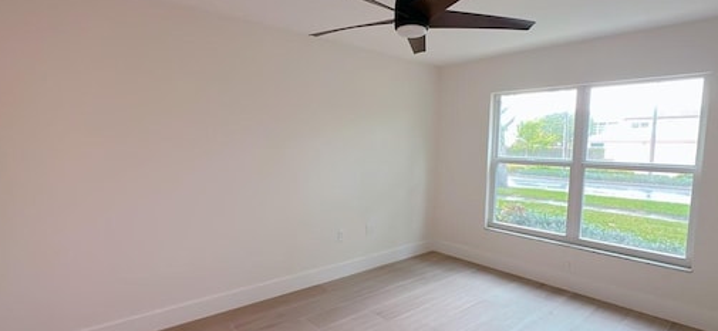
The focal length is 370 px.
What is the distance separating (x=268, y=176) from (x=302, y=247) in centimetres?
77

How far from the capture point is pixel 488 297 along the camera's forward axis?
10.6 feet

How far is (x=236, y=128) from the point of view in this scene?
2.97 meters

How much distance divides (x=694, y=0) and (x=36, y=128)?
13.7 feet

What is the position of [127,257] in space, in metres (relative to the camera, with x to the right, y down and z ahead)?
(-1.59, 0.64, 2.53)

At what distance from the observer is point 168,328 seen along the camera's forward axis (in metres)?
2.66

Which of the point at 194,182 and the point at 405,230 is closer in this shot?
the point at 194,182

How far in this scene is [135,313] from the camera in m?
2.57

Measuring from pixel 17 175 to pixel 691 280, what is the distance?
4.70 metres

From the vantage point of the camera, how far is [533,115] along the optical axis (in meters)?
3.91

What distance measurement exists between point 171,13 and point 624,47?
11.8 ft

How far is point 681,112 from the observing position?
115 inches

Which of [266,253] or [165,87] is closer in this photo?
[165,87]

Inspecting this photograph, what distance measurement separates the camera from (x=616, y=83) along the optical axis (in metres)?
3.20

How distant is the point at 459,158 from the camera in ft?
14.5

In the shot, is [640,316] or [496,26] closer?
[496,26]

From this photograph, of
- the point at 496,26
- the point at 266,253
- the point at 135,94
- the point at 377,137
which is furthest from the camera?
the point at 377,137

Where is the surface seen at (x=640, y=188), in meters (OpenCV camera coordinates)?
(2.45, 0.20, 3.14)

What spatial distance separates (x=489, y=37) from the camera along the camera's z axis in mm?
3274

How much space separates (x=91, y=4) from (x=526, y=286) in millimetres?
4136

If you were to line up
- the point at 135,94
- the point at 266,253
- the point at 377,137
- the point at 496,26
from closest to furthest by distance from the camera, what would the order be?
the point at 496,26, the point at 135,94, the point at 266,253, the point at 377,137

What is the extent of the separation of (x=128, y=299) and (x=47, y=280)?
1.55 ft

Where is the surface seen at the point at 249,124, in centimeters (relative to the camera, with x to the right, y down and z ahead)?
(-90, -33, 304)
